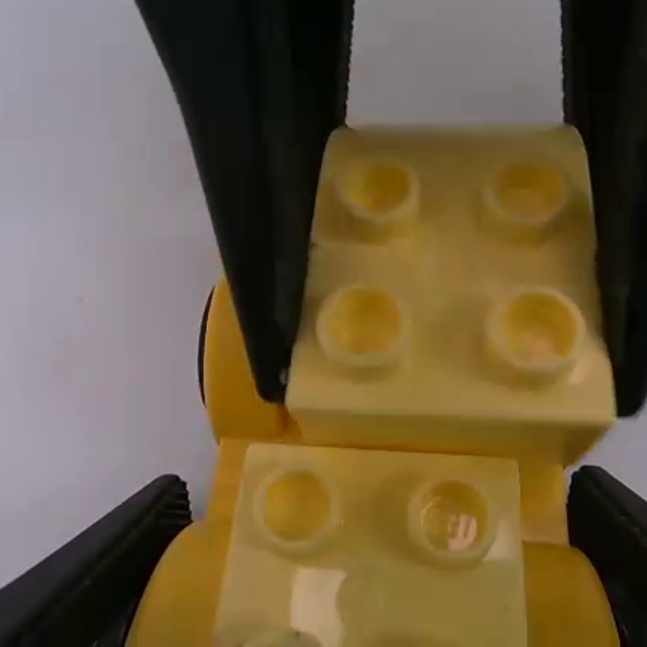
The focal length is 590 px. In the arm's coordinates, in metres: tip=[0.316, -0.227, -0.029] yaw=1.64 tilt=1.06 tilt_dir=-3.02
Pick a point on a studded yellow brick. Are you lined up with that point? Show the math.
Studded yellow brick: pixel (450, 285)
Going straight down, the gripper lands at: (379, 504)
Error right in the picture ≈ 0.013 m
Error up in the picture ≈ 0.011 m
Picture right, in the arm's axes = (cos(yaw), sin(yaw)) = (cos(1.64), sin(1.64)) = (-0.069, 0.998)
Picture up, in the arm's axes = (-sin(yaw), cos(yaw)) = (-0.998, -0.069)
Move = error right × picture right + error up × picture up = 0.013 × (-0.069, 0.998) + 0.011 × (-0.998, -0.069) = (-0.012, 0.012) m
New position = tip + move = (0.316, -0.227) + (-0.012, 0.012) = (0.304, -0.215) m
Distance to move = √((-0.012)² + 0.012²) = 0.017 m
Lined up (within 0.02 m)? 0.017 < 0.02, so yes
